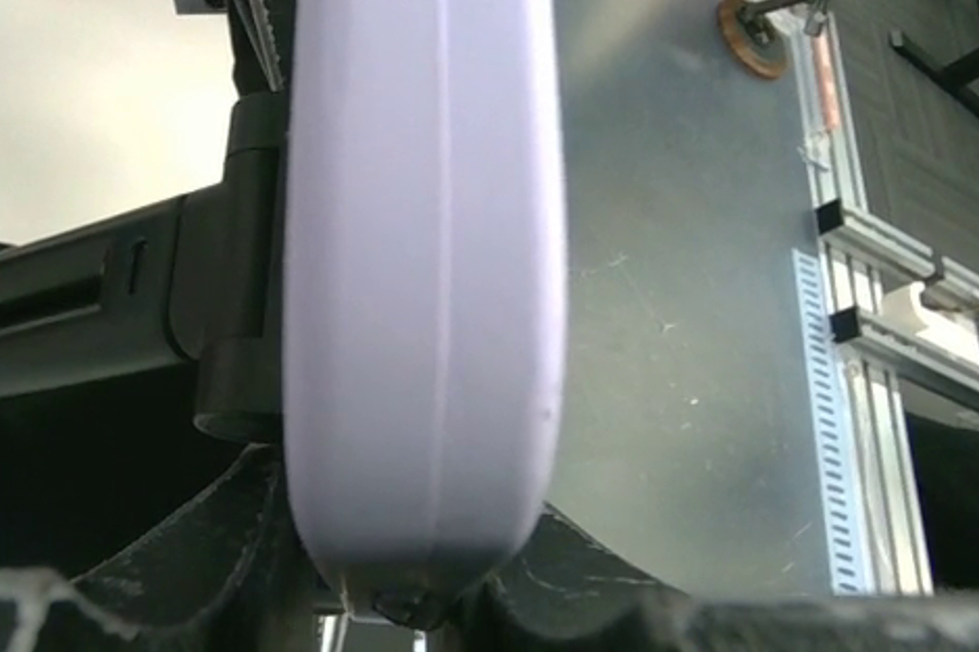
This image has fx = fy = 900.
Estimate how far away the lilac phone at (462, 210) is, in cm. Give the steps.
Actual size ≈ 2.4 cm
Edge pixels: (283, 195), (565, 219)
Size in pixels = √((565 − 283)² + (219 − 195)²) = 283 px
Distance = focal length × actual size ÷ size in pixels = 900 × 2.4 ÷ 283 = 7.6 cm
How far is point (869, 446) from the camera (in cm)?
73.3
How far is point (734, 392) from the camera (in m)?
0.674
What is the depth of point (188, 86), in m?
0.535
